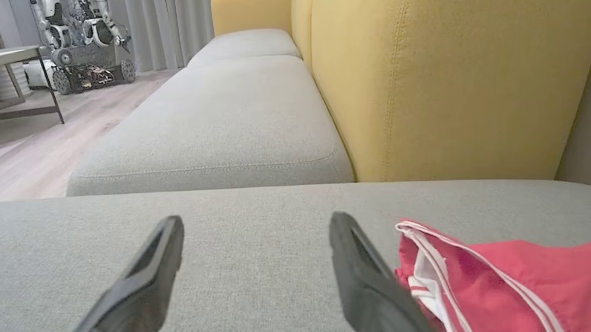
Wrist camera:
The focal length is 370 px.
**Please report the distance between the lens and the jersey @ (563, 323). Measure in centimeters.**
23.3 cm

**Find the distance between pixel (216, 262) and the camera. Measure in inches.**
13.0 in

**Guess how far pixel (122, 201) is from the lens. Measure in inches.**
18.7 in

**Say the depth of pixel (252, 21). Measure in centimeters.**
281.1 cm

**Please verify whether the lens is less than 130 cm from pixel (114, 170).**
yes

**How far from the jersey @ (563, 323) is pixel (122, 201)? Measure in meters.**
0.471 m

